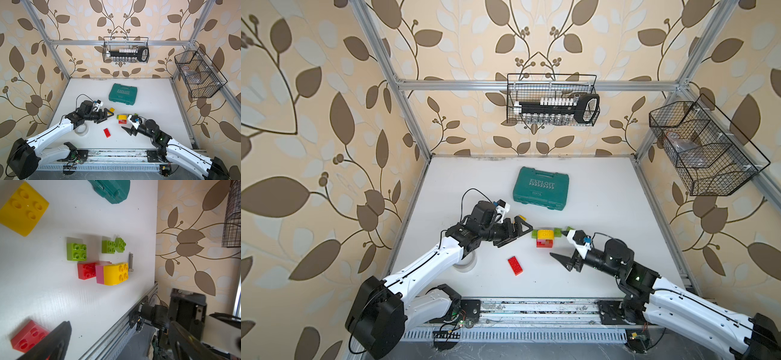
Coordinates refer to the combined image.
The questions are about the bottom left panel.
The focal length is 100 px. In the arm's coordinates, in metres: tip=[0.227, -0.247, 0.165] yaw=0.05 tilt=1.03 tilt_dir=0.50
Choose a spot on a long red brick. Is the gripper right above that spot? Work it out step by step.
Long red brick: pixel (28, 335)
Where the gripper would land: (50, 296)
Error right in the picture ≈ -0.036 m
Error up in the picture ≈ -0.042 m
Picture right, in the arm's axes = (cos(yaw), sin(yaw)) = (cos(0.05), sin(0.05)) = (0.999, 0.050)
Picture up, in the arm's axes = (-sin(yaw), cos(yaw)) = (-0.050, 0.999)
Move = error right × picture right + error up × picture up = -0.036 × (0.999, 0.050) + (-0.042) × (-0.050, 0.999) = (-0.034, -0.044) m
Goal = tip + move = (0.227, -0.247) + (-0.034, -0.044) = (0.193, -0.291) m
Distance to move = √((-0.034)² + (-0.044)²) = 0.056 m
Lined up (within 0.02 m)? 0.056 ≥ 0.02, so no
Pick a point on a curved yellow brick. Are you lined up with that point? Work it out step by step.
Curved yellow brick: pixel (21, 209)
Where the gripper would land: (50, 296)
Error right in the picture ≈ -0.034 m
Error up in the picture ≈ 0.120 m
Picture right, in the arm's axes = (cos(yaw), sin(yaw)) = (cos(0.05), sin(0.05)) = (0.999, 0.050)
Picture up, in the arm's axes = (-sin(yaw), cos(yaw)) = (-0.050, 0.999)
Move = error right × picture right + error up × picture up = -0.034 × (0.999, 0.050) + 0.120 × (-0.050, 0.999) = (-0.040, 0.118) m
Goal = tip + move = (0.227, -0.247) + (-0.040, 0.118) = (0.187, -0.129) m
Distance to move = √((-0.040)² + 0.118²) = 0.125 m
Lined up (within 0.02 m)? 0.125 ≥ 0.02, so no
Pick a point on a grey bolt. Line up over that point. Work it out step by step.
Grey bolt: pixel (131, 262)
Where the gripper would land: (50, 296)
Error right in the picture ≈ 0.261 m
Error up in the picture ≈ 0.050 m
Picture right, in the arm's axes = (cos(yaw), sin(yaw)) = (cos(0.05), sin(0.05)) = (0.999, 0.050)
Picture up, in the arm's axes = (-sin(yaw), cos(yaw)) = (-0.050, 0.999)
Move = error right × picture right + error up × picture up = 0.261 × (0.999, 0.050) + 0.050 × (-0.050, 0.999) = (0.258, 0.063) m
Goal = tip + move = (0.227, -0.247) + (0.258, 0.063) = (0.485, -0.184) m
Distance to move = √(0.258² + 0.063²) = 0.266 m
Lined up before the move (within 0.02 m)? 0.266 ≥ 0.02, so no
